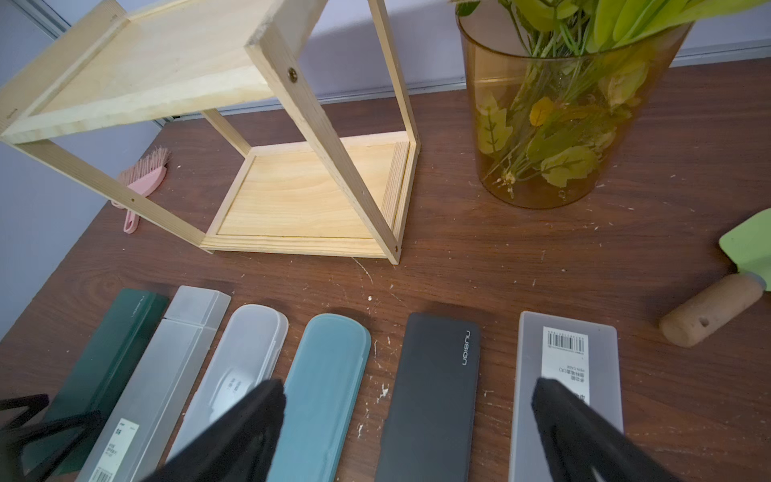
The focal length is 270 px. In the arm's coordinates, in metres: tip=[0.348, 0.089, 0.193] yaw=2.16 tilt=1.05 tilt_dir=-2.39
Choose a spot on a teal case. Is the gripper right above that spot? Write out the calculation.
Teal case: at (333, 350)
Spot straight below the gripper: (449, 413)
Gap right in the picture ≈ -0.116 m
Gap up in the picture ≈ 0.053 m
Picture right, in the arm's axes = (cos(yaw), sin(yaw)) = (cos(2.16), sin(2.16)) = (-0.556, 0.831)
Picture up, in the arm's axes = (-sin(yaw), cos(yaw)) = (-0.831, -0.556)
Move = gap right × picture right + gap up × picture up = -0.116 × (-0.556, 0.831) + 0.053 × (-0.831, -0.556) = (0.020, -0.126) m
Goal = tip + move = (0.348, 0.089) + (0.020, -0.126) = (0.368, -0.037) m
Length of the move = √(0.020² + (-0.126)²) = 0.128 m
Lined up (within 0.02 m)? 0.128 ≥ 0.02, so no
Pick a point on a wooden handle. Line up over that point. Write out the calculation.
Wooden handle: at (692, 322)
Spot straight below the gripper: (449, 413)
Gap right in the picture ≈ 0.184 m
Gap up in the picture ≈ 0.052 m
Picture right, in the arm's axes = (cos(yaw), sin(yaw)) = (cos(2.16), sin(2.16)) = (-0.556, 0.831)
Picture up, in the arm's axes = (-sin(yaw), cos(yaw)) = (-0.831, -0.556)
Move = gap right × picture right + gap up × picture up = 0.184 × (-0.556, 0.831) + 0.052 × (-0.831, -0.556) = (-0.146, 0.124) m
Goal = tip + move = (0.348, 0.089) + (-0.146, 0.124) = (0.202, 0.213) m
Length of the move = √((-0.146)² + 0.124²) = 0.192 m
Lined up already (within 0.02 m)? 0.192 ≥ 0.02, so no
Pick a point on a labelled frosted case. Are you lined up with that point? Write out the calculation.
Labelled frosted case: at (245, 357)
Spot straight below the gripper: (449, 413)
Gap right in the picture ≈ -0.230 m
Gap up in the picture ≈ 0.052 m
Picture right, in the arm's axes = (cos(yaw), sin(yaw)) = (cos(2.16), sin(2.16)) = (-0.556, 0.831)
Picture up, in the arm's axes = (-sin(yaw), cos(yaw)) = (-0.831, -0.556)
Move = gap right × picture right + gap up × picture up = -0.230 × (-0.556, 0.831) + 0.052 × (-0.831, -0.556) = (0.085, -0.220) m
Goal = tip + move = (0.348, 0.089) + (0.085, -0.220) = (0.433, -0.131) m
Length of the move = √(0.085² + (-0.220)²) = 0.236 m
Lined up (within 0.02 m)? 0.236 ≥ 0.02, so no
